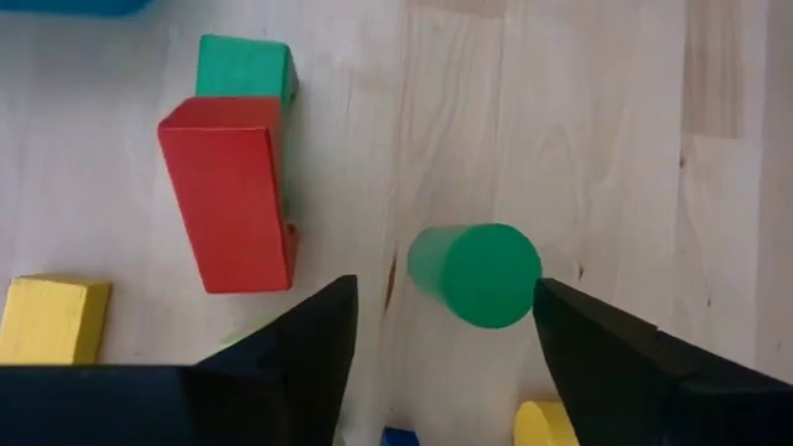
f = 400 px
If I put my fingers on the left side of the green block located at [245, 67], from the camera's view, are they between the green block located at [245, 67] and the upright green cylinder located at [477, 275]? no
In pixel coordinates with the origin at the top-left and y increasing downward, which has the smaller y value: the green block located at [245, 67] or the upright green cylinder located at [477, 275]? the green block
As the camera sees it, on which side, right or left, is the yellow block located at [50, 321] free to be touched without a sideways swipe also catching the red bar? left
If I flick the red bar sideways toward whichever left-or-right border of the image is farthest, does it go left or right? right
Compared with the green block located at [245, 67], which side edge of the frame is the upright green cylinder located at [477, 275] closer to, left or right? right
